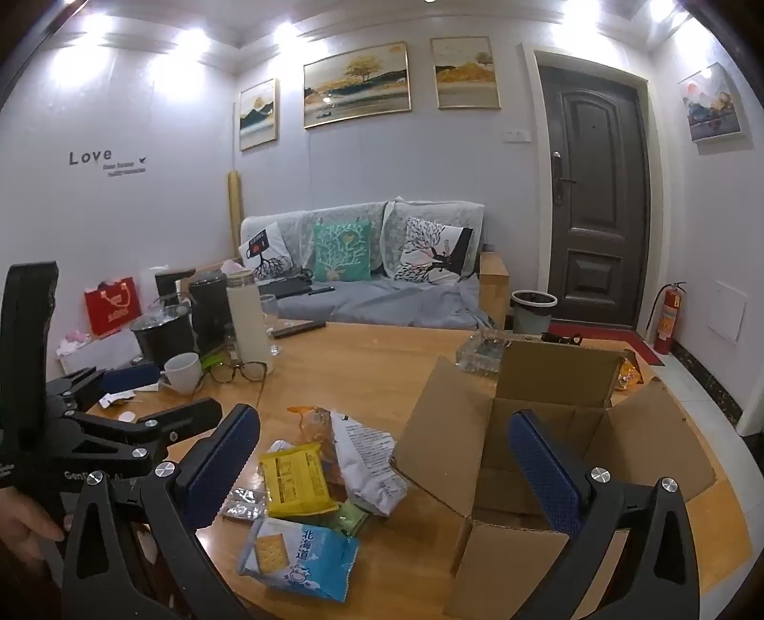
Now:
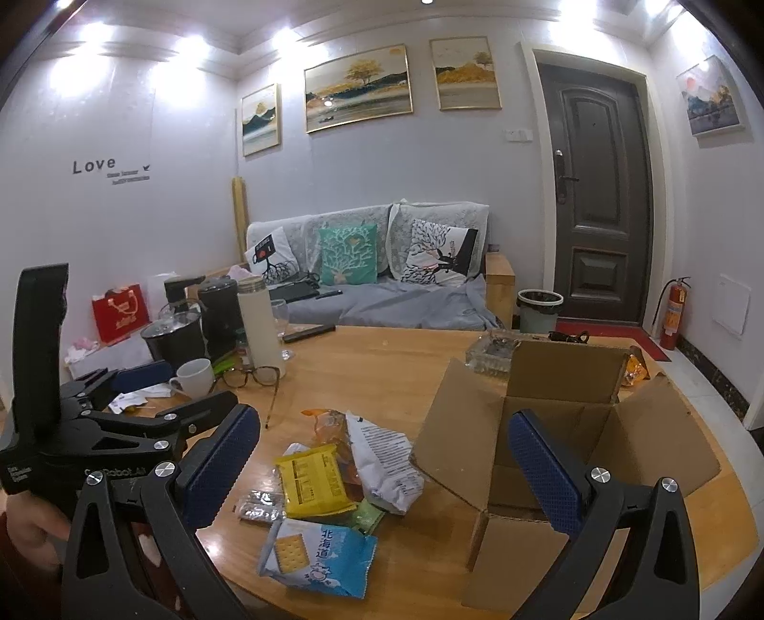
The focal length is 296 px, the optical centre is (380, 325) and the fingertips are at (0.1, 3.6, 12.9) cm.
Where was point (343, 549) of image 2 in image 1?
[323, 550]
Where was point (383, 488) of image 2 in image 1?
[366, 489]
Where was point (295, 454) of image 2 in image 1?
[279, 452]
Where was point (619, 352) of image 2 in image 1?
[613, 355]
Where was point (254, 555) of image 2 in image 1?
[235, 554]
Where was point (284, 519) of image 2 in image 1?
[266, 517]
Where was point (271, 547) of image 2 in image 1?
[252, 546]
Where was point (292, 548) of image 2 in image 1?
[273, 548]
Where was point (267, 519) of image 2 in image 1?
[249, 517]
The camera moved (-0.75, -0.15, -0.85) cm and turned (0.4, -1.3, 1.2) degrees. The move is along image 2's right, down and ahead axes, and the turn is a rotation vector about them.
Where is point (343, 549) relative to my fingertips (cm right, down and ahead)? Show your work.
Match in image 1: (323, 550)
Lens distortion: too large to triangulate
Depth by eye ≈ 20.7 cm
Right of the camera ≈ -3.4 cm
Down from the camera ≈ 20.1 cm
Offset = (right, down, depth) - fingertips = (-3.4, 20.1, 20.7) - (0.1, 3.6, 12.9) = (-3.5, 16.5, 7.8) cm
Between the fingers? no
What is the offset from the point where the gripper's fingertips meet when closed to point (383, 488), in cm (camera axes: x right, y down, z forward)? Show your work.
Match in image 1: (366, 489)
Lens distortion: too large to triangulate
Depth by eye ≈ 26.0 cm
Right of the camera ≈ 0.3 cm
Down from the camera ≈ 16.2 cm
Offset = (right, down, depth) - fingertips = (0.3, 16.2, 26.0) - (0.1, 3.6, 12.9) = (0.2, 12.6, 13.1) cm
Between the fingers? no
